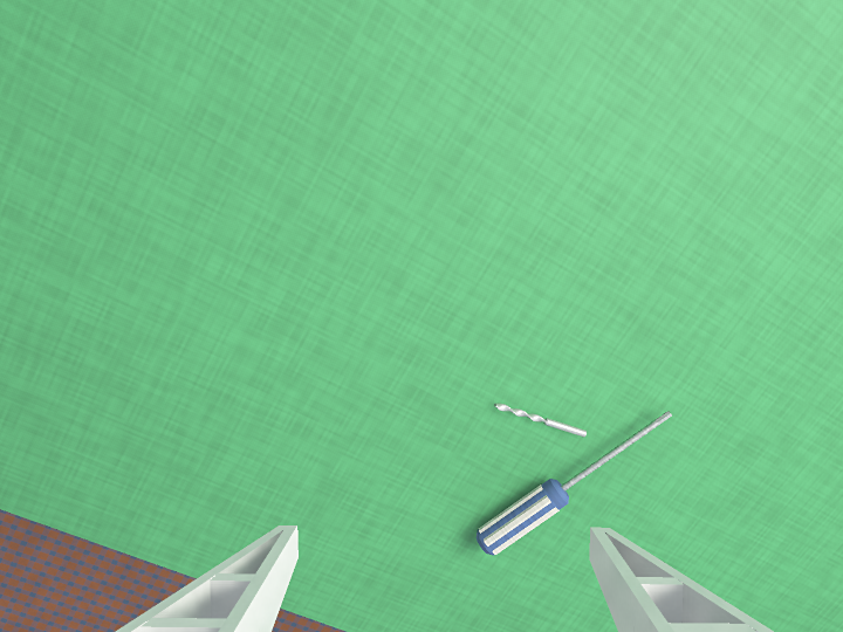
How far are the tips of the gripper jaws from the screwdriver near (543, 502)? Answer: 29.2 centimetres
relative position of the surface at (94, 164) wrt fingertips in gripper coords Answer: 17.6 centimetres to the left / 9.9 centimetres up / 20.4 centimetres forward
How far ahead along the tool axis is the drill bit near (546, 420) from the TCP? Answer: 26.8 centimetres
How far forward is the surface at (713, 89), measured from the fingertips along where the gripper points? Answer: 23.8 centimetres
